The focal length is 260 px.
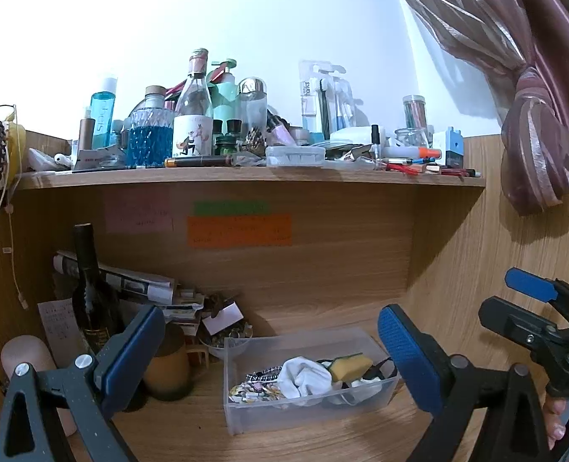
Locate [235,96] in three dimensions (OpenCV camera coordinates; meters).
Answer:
(-0.077, -0.215, 0.368)

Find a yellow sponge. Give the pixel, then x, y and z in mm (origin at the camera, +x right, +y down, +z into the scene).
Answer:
[352, 365], at (100, 193, 328)

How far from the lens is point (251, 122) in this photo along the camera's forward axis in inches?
14.29

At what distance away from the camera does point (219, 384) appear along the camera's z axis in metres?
0.383

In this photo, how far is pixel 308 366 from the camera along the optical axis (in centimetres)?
31.4

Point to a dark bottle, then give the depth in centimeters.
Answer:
[89, 294], 24.9 centimeters

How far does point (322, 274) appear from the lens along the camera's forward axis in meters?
0.556

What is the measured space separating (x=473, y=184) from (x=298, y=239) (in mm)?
362

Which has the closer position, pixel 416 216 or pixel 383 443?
pixel 383 443

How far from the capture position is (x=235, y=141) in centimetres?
31.3

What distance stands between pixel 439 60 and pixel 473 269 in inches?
19.70

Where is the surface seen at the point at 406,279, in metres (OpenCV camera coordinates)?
(0.319, 0.126, 0.616)

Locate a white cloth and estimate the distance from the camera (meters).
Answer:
[304, 376], 0.304 meters

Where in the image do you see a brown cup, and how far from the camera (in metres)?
[169, 367], 0.311 metres

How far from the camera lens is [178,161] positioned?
257mm

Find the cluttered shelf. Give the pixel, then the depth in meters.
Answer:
[251,178], 0.274 meters

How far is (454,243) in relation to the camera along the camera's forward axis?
0.457 meters

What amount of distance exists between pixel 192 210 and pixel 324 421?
430 millimetres

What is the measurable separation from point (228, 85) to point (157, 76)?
186mm

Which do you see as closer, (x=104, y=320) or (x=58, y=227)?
(x=104, y=320)

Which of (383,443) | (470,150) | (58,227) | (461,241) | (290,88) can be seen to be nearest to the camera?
(383,443)

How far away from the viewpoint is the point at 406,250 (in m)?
0.601
